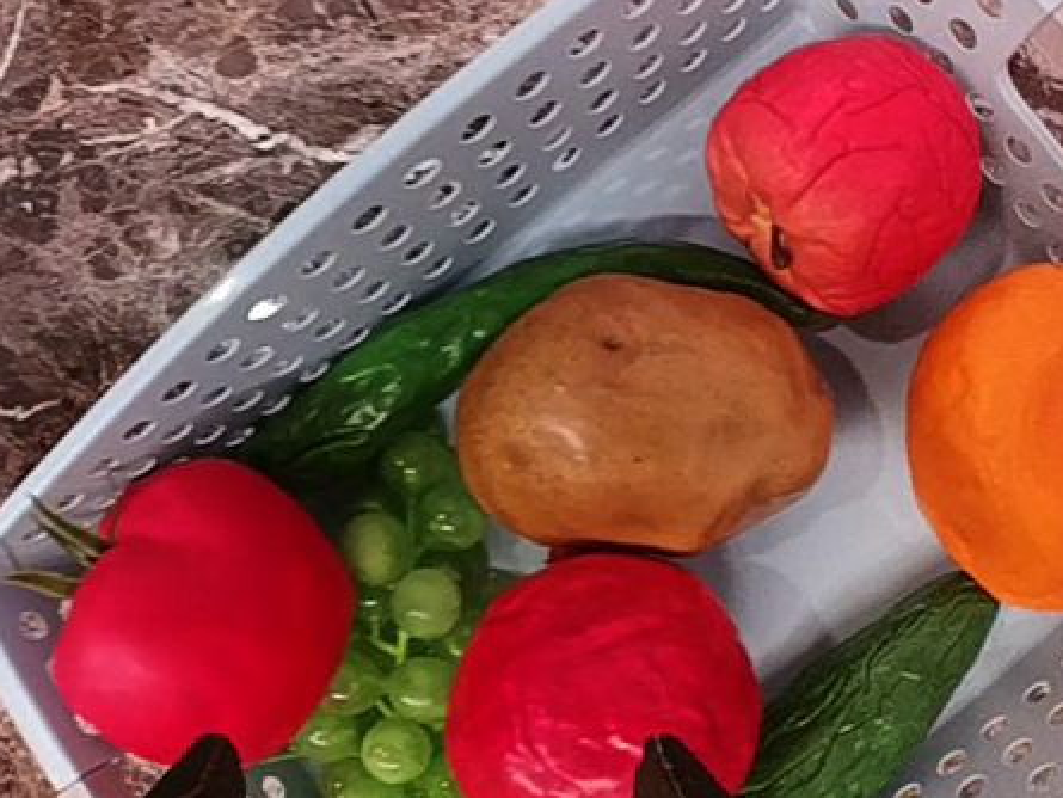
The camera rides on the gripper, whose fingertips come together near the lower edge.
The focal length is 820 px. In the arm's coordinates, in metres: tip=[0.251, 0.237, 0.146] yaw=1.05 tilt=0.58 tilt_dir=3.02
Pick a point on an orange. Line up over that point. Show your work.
Orange: at (1057, 426)
Spot straight below the gripper: (524, 645)
Error right in the image: about 0.118 m
Error up in the image: about 0.042 m
Image right, in the arm's axes = (cos(yaw), sin(yaw)) = (cos(1.05), sin(1.05)) = (0.498, 0.867)
Image up, in the arm's axes = (-sin(yaw), cos(yaw)) = (-0.867, 0.498)
Move = error right * image right + error up * image up = 0.118 * (0.498, 0.867) + 0.042 * (-0.867, 0.498) = (0.022, 0.123) m
Target = tip + move = (0.251, 0.237) + (0.022, 0.123) = (0.273, 0.360) m
Length of the move = sqrt(0.022^2 + 0.123^2) = 0.125 m
Lined up to begin with (within 0.02 m)? 0.125 >= 0.02, so no
